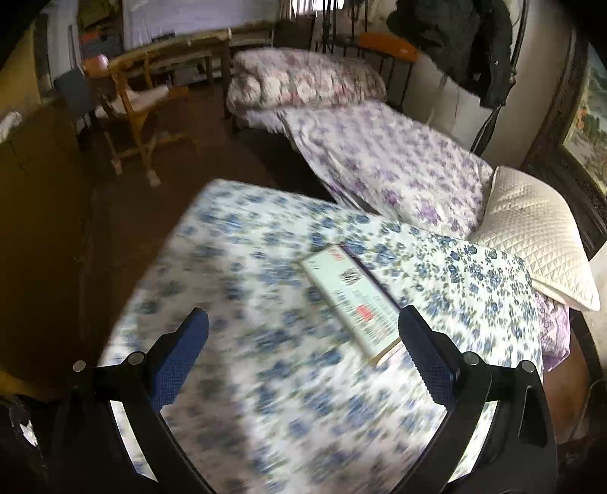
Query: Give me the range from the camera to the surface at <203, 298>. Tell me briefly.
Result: About 7.5 in.
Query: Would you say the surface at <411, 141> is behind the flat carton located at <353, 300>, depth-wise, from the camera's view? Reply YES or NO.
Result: YES
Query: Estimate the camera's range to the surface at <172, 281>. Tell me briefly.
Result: Somewhere near 7.7 in.
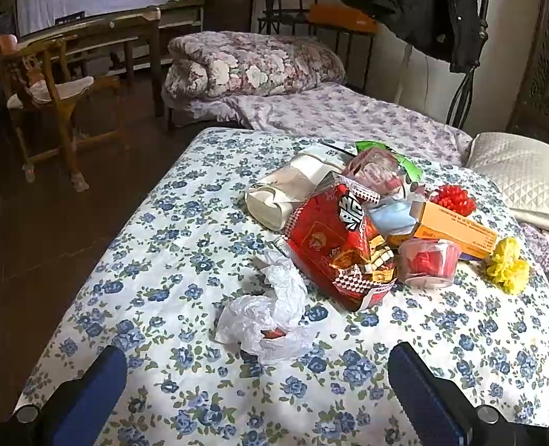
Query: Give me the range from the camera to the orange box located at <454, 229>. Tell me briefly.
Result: About 9.7 in.
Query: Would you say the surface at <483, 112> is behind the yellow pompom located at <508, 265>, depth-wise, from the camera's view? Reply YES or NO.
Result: YES
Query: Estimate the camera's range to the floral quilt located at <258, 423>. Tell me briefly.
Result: Somewhere near 6.4 in.
